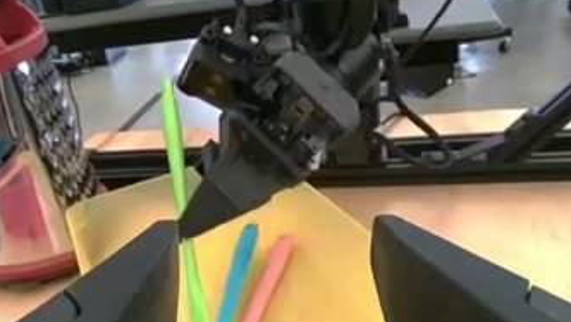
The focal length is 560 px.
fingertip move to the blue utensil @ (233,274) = Left by 0.1 cm / down by 19.6 cm / forward by 28.3 cm
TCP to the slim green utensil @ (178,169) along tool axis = 23.0 cm
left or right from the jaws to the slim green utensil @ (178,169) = Left
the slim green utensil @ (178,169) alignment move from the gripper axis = Left by 3.8 cm / down by 8.3 cm
